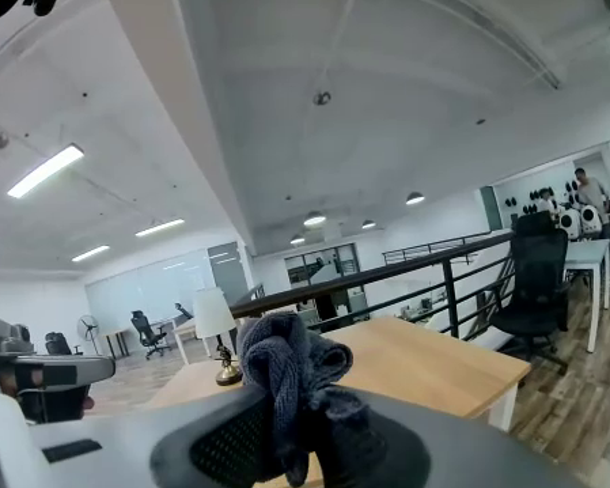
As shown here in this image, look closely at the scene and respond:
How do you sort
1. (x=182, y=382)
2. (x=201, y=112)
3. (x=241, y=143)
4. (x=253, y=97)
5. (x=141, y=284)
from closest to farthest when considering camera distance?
1. (x=182, y=382)
2. (x=201, y=112)
3. (x=253, y=97)
4. (x=241, y=143)
5. (x=141, y=284)

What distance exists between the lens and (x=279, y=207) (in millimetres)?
6179

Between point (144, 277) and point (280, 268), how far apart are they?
4411 mm

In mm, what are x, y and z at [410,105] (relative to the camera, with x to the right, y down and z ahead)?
(1764, -2397, 3082)

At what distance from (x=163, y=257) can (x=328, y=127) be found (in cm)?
495.2

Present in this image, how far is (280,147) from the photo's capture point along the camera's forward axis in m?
3.631

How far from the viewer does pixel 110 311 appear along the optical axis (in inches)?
164.95

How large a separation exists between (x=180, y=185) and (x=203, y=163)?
3.173 meters

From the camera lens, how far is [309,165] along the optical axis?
14.474 ft

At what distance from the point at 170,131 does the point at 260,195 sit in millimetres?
2694

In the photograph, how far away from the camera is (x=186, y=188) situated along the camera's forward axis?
4199 millimetres

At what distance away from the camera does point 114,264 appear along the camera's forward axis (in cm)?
451.6

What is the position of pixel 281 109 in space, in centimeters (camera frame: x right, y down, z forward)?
(-31.4, -194.8, 279.9)

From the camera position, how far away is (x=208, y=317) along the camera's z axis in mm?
648

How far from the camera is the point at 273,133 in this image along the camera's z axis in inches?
128.40

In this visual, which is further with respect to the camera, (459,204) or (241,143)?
(459,204)

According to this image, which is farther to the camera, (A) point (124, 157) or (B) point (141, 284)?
(B) point (141, 284)
